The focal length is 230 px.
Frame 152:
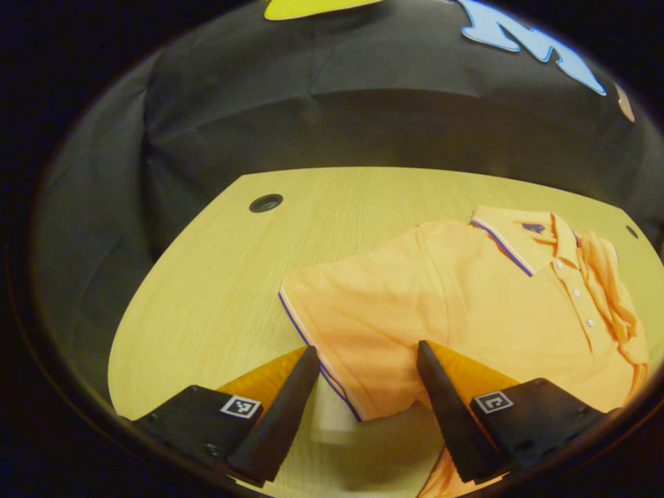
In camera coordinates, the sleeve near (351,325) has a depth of 156 mm.
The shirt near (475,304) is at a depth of 152 mm.
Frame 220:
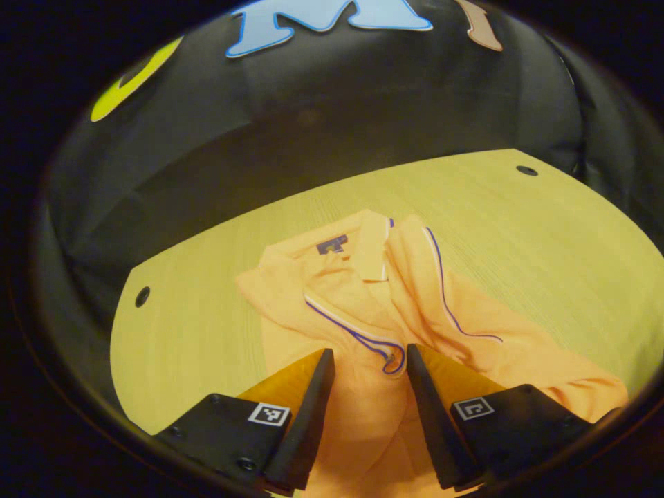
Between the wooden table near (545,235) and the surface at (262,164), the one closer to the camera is the wooden table near (545,235).
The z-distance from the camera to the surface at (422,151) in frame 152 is 362 mm.
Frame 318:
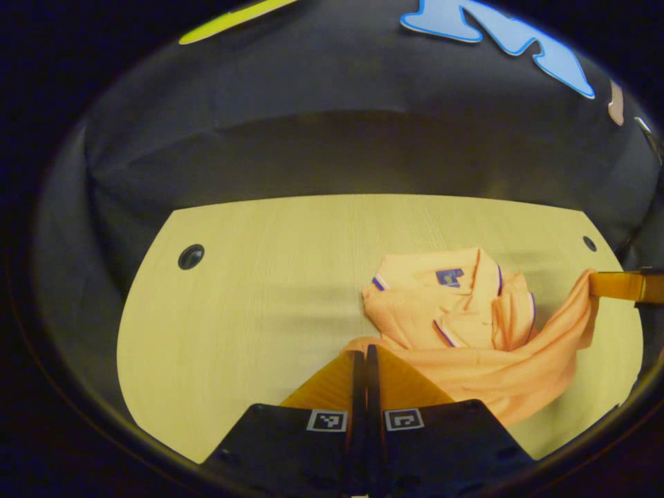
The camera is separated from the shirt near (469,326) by 212 mm.
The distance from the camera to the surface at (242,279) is 311 mm.
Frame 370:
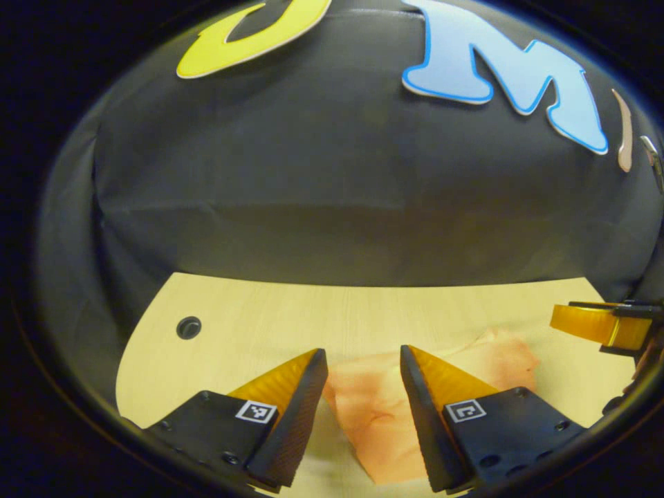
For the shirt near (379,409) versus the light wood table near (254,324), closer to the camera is the shirt.
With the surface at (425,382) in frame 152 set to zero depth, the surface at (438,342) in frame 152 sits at 35 mm.
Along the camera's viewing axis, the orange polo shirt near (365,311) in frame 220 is 186 mm out.
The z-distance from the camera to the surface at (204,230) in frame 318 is 396 mm.
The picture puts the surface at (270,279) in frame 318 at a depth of 308 mm.
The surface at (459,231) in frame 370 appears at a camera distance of 335 mm.
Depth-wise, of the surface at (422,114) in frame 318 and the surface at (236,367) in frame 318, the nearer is the surface at (236,367) in frame 318.
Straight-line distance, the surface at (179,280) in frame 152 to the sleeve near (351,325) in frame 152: 214 mm.
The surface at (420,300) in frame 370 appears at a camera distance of 402 mm.
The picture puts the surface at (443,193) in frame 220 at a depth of 333 mm.
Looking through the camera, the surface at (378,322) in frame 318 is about 239 mm away.
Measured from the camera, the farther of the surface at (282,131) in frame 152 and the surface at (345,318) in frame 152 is the surface at (282,131) in frame 152.
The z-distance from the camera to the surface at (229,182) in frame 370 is 325 mm.
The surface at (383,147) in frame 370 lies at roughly 272 mm from the camera.
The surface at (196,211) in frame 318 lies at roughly 446 mm from the camera.
